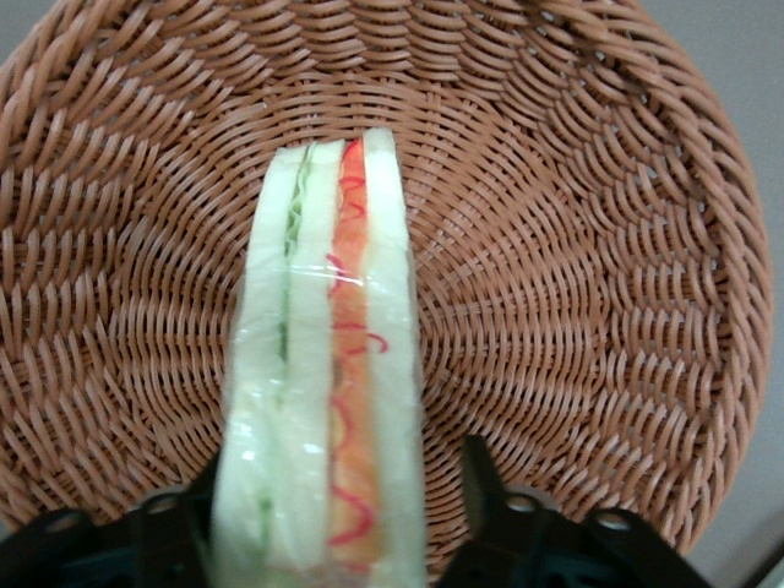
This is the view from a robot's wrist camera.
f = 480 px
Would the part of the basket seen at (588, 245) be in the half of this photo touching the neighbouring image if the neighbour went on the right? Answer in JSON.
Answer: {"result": "yes"}
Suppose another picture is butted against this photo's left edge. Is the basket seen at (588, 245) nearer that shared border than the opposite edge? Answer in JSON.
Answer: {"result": "no"}
